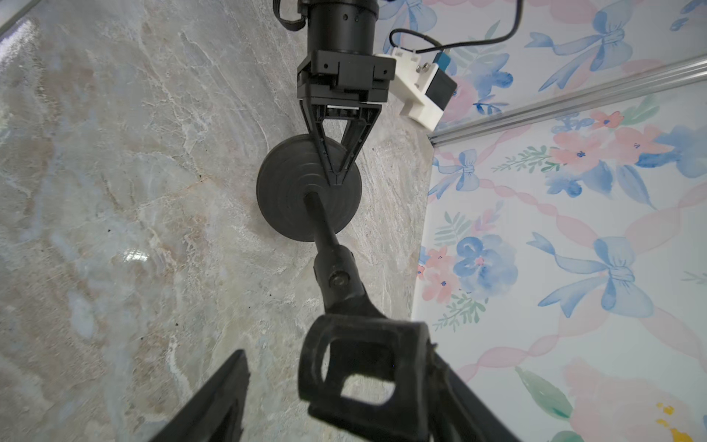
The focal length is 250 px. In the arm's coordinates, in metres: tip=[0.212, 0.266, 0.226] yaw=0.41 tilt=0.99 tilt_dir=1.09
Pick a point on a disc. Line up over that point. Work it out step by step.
Disc: at (291, 175)
Spot straight below the gripper: (331, 359)
Error right in the image ≈ 0.076 m (measured in the arm's xy plane; from this camera angle, the point appears left of the landing spot)
Error up in the image ≈ 0.105 m
Image right, in the arm's axes = (cos(yaw), sin(yaw)) = (cos(0.41), sin(0.41)) = (0.917, 0.399)
Image up, in the arm's axes = (-sin(yaw), cos(yaw)) = (-0.399, 0.917)
Move = error right × image right + error up × image up = 0.076 × (0.917, 0.399) + 0.105 × (-0.399, 0.917) = (0.028, 0.127) m
Target = tip + move = (0.212, 0.266) + (0.028, 0.127) = (0.240, 0.393) m
Length of the move = √(0.028² + 0.127²) = 0.130 m
Lined up to begin with (within 0.02 m)? 0.130 ≥ 0.02, so no
